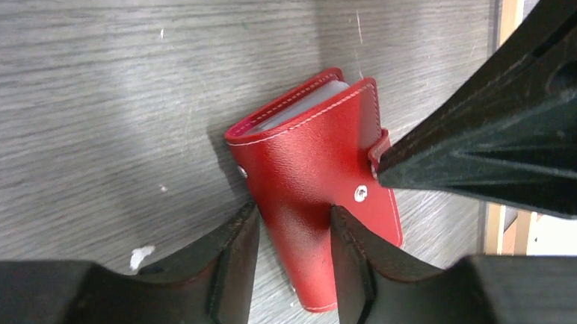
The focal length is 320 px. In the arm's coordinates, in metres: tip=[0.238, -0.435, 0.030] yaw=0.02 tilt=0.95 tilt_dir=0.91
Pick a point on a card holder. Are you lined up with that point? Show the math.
Card holder: pixel (306, 152)
Going straight down, the gripper lands at: (292, 211)
Error right in the image ~ -0.003 m
Error up in the image ~ 0.029 m
Image right, in the arm's axes = (cos(yaw), sin(yaw)) = (cos(0.02), sin(0.02)) = (1.000, 0.020)
Image up, in the arm's axes = (-sin(yaw), cos(yaw)) = (-0.020, 1.000)
Move = error right * image right + error up * image up = -0.003 * (1.000, 0.020) + 0.029 * (-0.020, 1.000) = (-0.004, 0.029) m
New position = tip + move = (0.238, -0.435) + (-0.004, 0.029) = (0.234, -0.406) m
Distance to move = sqrt((-0.004)**2 + 0.029**2) = 0.029 m
Lined up (within 0.02 m)? 0.029 >= 0.02, so no
